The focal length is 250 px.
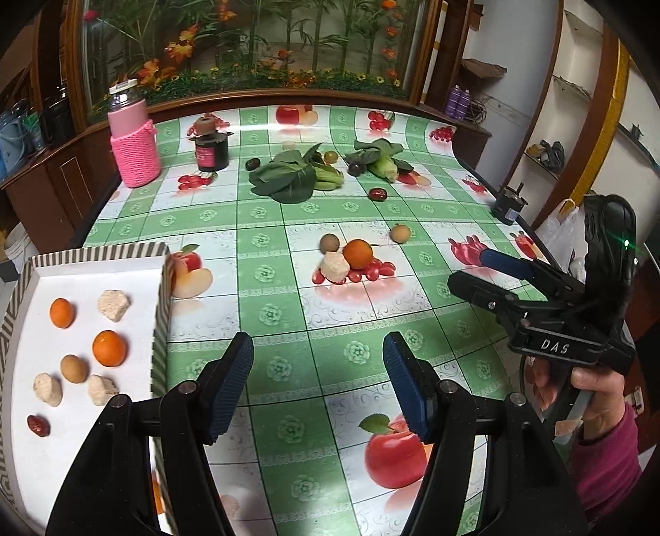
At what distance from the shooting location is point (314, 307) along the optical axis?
0.24 m

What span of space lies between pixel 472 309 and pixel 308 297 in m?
0.19

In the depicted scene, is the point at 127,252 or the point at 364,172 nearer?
the point at 127,252

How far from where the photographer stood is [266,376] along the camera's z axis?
18.8 centimetres

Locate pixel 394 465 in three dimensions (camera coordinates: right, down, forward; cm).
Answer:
(5.9, 14.9, 14.5)

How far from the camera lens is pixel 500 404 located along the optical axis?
63mm

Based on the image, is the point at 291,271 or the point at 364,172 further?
the point at 364,172

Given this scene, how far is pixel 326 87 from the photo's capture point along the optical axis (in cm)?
103.9

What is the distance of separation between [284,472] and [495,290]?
0.625ft

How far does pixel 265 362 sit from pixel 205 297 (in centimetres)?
8.8

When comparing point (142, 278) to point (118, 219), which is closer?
point (142, 278)

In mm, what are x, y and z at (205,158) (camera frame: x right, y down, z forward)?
(-183, -182, 357)

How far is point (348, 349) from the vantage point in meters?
0.21

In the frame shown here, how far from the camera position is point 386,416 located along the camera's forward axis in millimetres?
173

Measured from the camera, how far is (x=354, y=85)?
1.07 meters

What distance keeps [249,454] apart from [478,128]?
1860 millimetres

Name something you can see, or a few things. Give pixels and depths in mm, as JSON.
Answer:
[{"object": "pink knitted bottle", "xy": [134, 140], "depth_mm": 277}, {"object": "corn cob", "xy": [384, 167], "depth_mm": 399}, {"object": "tan fruit", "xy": [399, 233], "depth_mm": 297}, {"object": "orange", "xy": [358, 254], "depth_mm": 252}, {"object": "brown fruit", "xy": [330, 243], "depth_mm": 269}, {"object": "beige chunk", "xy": [335, 267], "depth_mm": 249}]

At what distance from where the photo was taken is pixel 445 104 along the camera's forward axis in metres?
1.17
